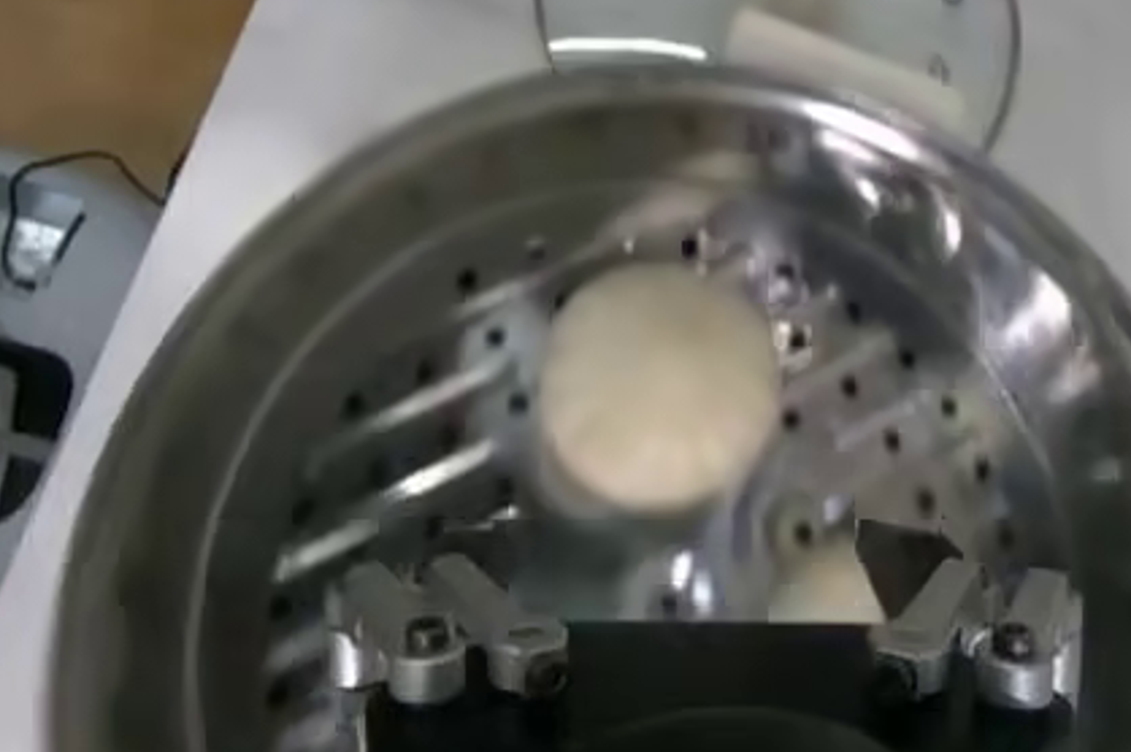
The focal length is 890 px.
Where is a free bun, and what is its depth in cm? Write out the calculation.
Position in the image: (656, 388)
Opposite edges: (660, 266), (660, 512)
Size in the image = 512 - 266 = 246 px
True size ≈ 7.5 cm
Distance from the camera = focal length · true size / size in the image = 890 · 7.5 / 246 = 27.1 cm
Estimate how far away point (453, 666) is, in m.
0.142
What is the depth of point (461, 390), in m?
0.291
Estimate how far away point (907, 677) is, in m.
0.149
